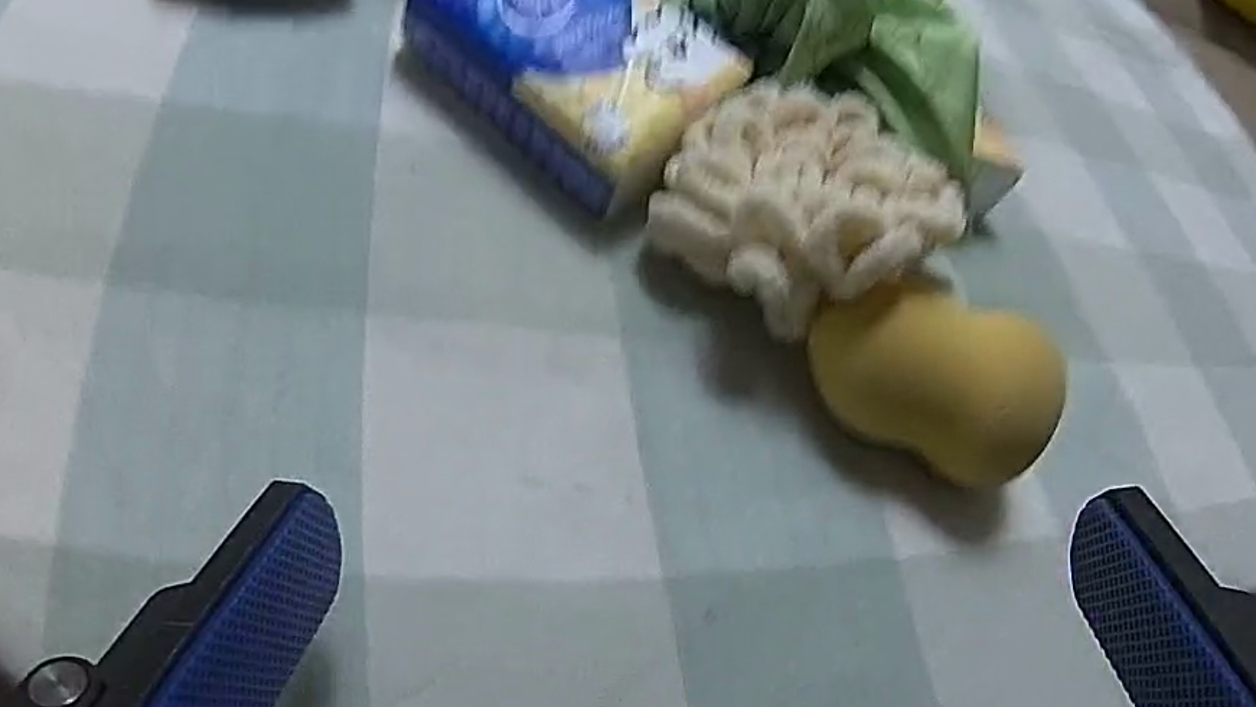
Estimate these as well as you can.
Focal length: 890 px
Q1. Estimate the distance between the camera and the cream chenille mitt at [792, 201]. No need to be exact. Tell me briefly.
A1. Looks like 18 centimetres.

Q2. What's the actual width across the yellow egg-shaped sponge at [968, 390]? No need to be exact. Answer in a sentence.
A2. My estimate is 3 centimetres.

Q3. what is distance of the yellow egg-shaped sponge at [968, 390] to the camera
No need to be exact. Answer in a sentence.
A3. It's roughly 17 centimetres from the lens.

